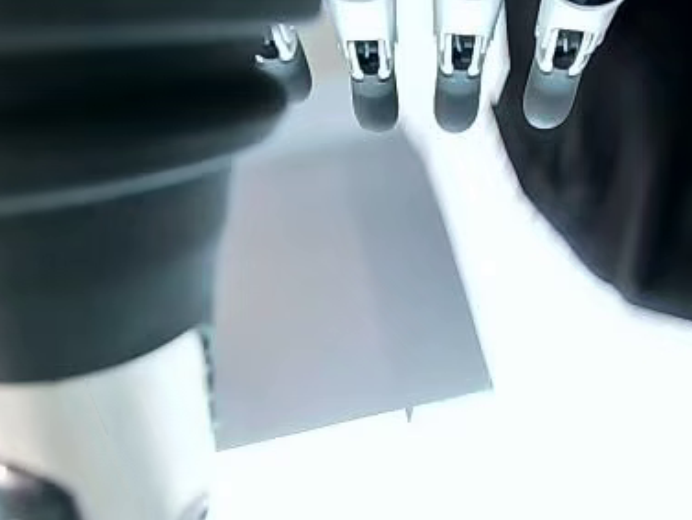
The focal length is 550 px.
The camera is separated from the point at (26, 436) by 80 millimetres.
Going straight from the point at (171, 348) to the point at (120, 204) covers 23 millimetres.
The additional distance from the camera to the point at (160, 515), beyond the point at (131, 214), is 24 millimetres.
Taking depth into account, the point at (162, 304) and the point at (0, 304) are 17 millimetres apart.
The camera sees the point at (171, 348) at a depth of 81 millimetres.
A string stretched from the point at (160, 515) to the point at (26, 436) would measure 24 millimetres.
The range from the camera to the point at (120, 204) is 67 millimetres.
